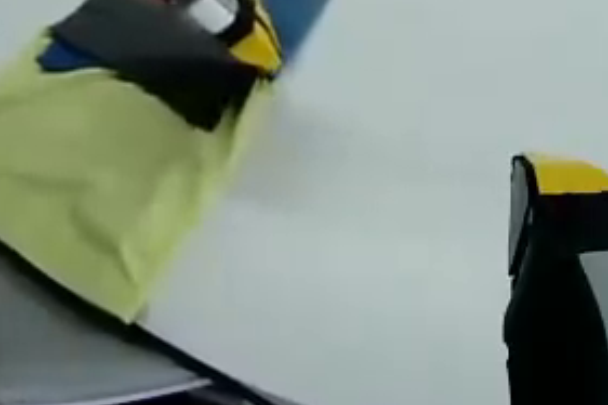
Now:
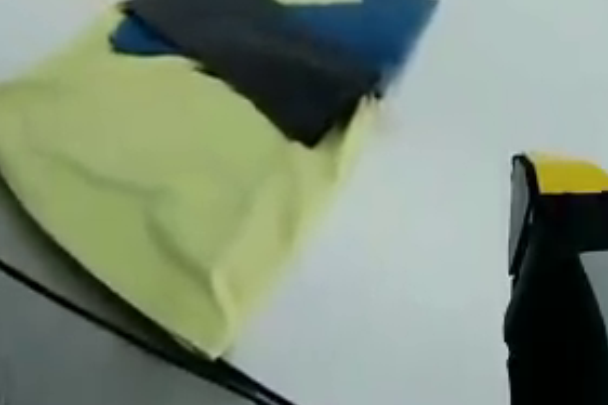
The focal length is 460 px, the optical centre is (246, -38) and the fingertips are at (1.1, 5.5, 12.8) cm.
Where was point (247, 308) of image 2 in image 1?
[155, 274]
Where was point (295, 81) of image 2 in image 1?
[200, 77]
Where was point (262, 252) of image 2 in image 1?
[168, 228]
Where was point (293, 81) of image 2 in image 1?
[198, 77]
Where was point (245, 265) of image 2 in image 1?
[153, 239]
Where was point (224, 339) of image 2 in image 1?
[135, 303]
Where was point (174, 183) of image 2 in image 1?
[93, 176]
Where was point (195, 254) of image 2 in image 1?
[110, 234]
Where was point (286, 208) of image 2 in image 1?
[189, 188]
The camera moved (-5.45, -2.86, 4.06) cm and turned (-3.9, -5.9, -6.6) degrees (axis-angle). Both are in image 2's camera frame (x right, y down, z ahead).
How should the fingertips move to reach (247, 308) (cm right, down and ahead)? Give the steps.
In image 1: (155, 274)
Lens distortion: too large to triangulate
Estimated depth ~ 22.1 cm
Right of the camera ~ 0.1 cm
Down from the camera ~ 21.1 cm
From the fingertips = (right, down, depth) - fingertips = (0.1, 21.1, 22.1) - (1.1, 5.5, 12.8) = (-1.0, 15.6, 9.3) cm
Between the fingers? no
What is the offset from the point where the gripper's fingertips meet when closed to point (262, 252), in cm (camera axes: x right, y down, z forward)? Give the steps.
In image 1: (168, 228)
Lens distortion: too large to triangulate
Estimated depth ~ 25.1 cm
Right of the camera ~ 1.1 cm
Down from the camera ~ 18.5 cm
From the fingertips = (right, down, depth) - fingertips = (1.1, 18.5, 25.1) - (1.1, 5.5, 12.8) = (0.0, 13.0, 12.3) cm
Between the fingers? no
